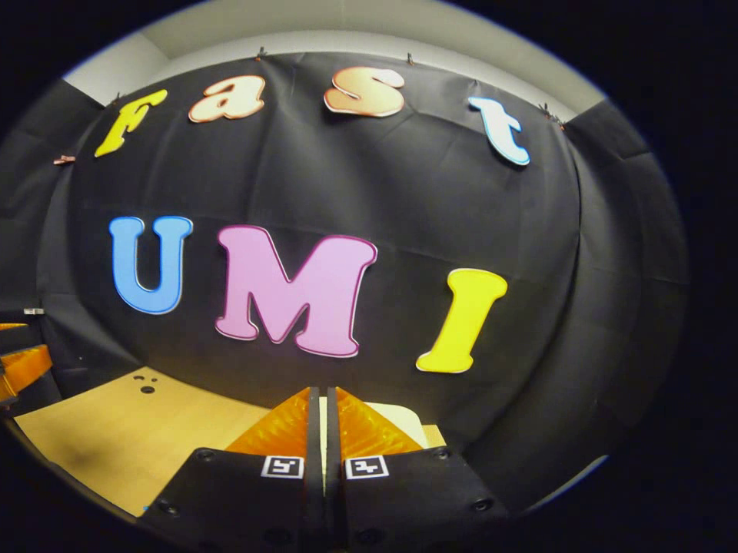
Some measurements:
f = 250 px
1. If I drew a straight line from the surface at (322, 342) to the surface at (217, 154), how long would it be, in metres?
around 0.568 metres
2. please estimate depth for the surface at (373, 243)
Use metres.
around 0.503 metres
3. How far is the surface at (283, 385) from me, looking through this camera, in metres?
around 0.582 metres
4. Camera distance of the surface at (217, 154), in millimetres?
around 430 millimetres
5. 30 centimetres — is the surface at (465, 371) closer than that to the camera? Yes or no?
no
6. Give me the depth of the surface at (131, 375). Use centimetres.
around 48.9 centimetres
